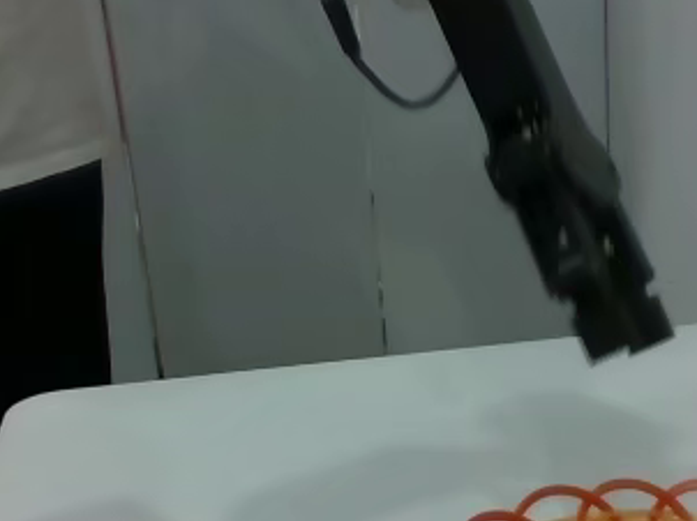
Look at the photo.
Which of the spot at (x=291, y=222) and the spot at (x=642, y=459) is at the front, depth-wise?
The spot at (x=642, y=459).
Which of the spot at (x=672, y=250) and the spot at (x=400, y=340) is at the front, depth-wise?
The spot at (x=672, y=250).
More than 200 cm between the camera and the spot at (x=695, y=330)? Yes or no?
No.
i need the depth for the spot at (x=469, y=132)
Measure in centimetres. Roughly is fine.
Approximately 198 cm.
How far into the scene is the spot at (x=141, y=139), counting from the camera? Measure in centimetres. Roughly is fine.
Approximately 199 cm.
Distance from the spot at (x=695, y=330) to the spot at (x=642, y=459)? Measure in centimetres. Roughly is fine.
Approximately 18 cm.
